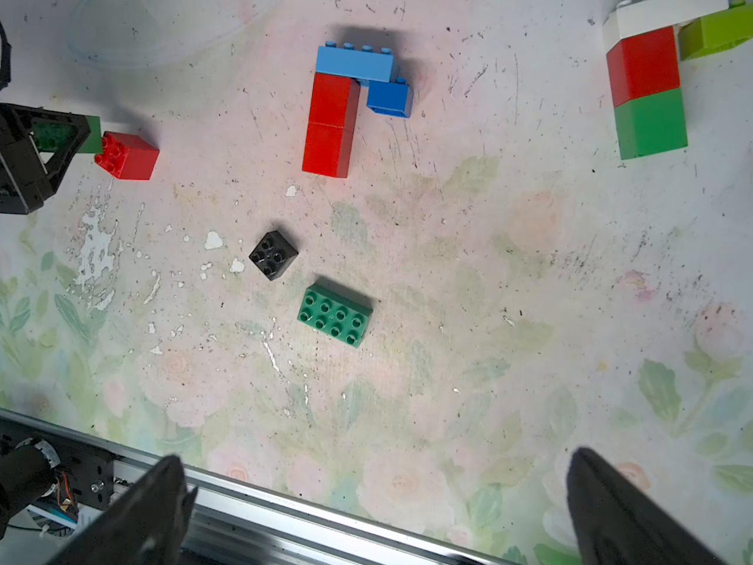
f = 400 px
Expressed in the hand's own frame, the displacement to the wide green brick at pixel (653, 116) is 0.20 meters to the right, 0.04 meters up and 0.22 meters forward.
